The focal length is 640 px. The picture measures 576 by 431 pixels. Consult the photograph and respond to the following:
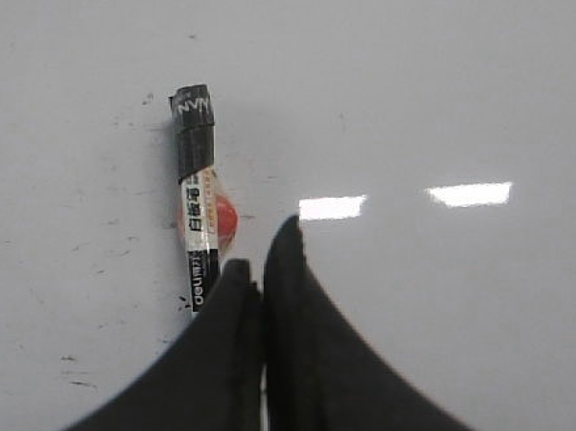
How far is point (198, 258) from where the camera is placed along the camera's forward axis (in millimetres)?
303

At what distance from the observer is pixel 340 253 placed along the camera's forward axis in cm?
33.2

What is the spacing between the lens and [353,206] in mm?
334

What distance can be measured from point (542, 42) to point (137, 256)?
24.2 cm

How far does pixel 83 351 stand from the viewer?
0.323 meters

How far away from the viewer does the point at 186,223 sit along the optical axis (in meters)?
0.305

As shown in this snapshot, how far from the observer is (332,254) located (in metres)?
0.332

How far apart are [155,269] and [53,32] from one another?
5.48 inches

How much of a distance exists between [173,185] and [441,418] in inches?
10.73

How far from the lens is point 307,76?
0.339 metres

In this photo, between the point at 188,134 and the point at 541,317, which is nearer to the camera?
the point at 188,134

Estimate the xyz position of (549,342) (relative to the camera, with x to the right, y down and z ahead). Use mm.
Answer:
(128, 62, 329)

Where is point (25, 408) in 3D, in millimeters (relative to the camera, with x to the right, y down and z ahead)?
(-127, 93, 320)

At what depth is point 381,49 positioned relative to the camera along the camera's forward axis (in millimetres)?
342

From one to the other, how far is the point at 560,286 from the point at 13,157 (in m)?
0.286

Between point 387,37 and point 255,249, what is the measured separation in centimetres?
13.4

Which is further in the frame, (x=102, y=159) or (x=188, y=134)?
(x=102, y=159)

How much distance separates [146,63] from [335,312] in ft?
0.881

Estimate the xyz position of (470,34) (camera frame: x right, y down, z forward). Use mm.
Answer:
(98, -98, 344)

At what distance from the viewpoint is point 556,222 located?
1.103 ft
